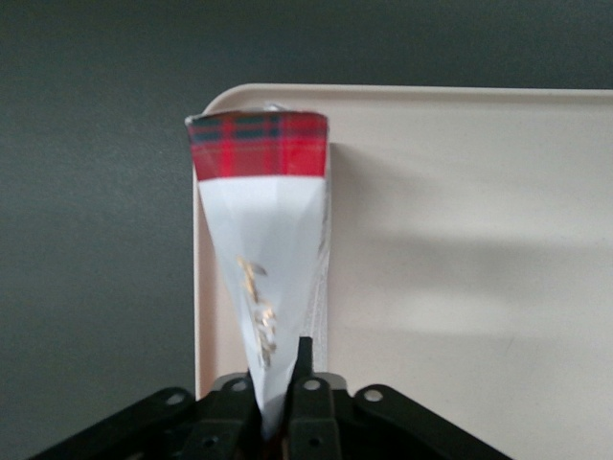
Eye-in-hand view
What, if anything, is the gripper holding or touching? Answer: A white package with a red tartan end
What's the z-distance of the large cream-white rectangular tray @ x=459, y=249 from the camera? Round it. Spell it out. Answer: Eight inches
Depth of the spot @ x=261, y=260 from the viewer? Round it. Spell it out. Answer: Four inches
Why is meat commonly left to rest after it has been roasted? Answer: Resting allows the meat to retain more of its juices when it is carved.
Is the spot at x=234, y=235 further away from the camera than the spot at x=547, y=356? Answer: Nope
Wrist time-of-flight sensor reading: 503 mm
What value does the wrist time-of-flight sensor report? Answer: 503 mm
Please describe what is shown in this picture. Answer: A black gripper holds a white package with a red tartan band and gold lettering over the left side of a cream-coloured tray, which rests on a dark grey-green surface.
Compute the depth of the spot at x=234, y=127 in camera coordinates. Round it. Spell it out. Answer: Four inches
